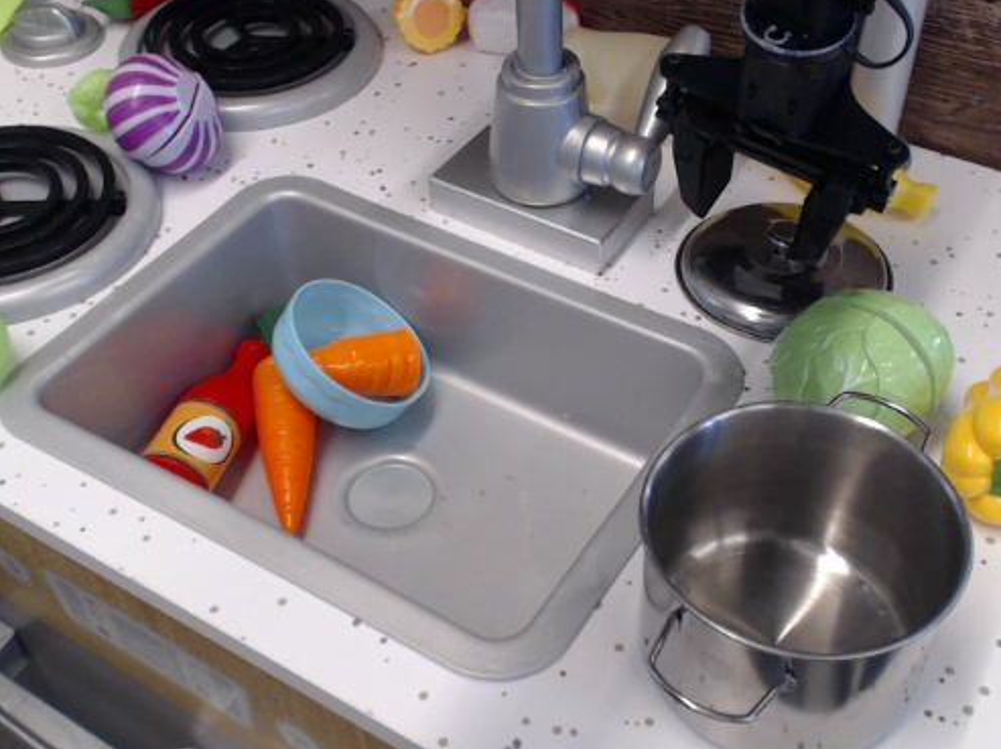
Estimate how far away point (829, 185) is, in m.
0.467
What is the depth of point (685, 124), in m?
0.487
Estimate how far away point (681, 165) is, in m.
0.505
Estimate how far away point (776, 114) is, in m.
0.458
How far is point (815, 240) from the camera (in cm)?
49.3
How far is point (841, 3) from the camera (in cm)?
41.6
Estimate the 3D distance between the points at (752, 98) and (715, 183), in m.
0.073
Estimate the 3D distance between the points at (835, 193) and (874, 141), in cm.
2.4
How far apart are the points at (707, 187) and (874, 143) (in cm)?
8.3
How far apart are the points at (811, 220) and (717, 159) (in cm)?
5.3
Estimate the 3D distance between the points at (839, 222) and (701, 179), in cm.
6.2
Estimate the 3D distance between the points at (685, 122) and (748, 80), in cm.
4.0
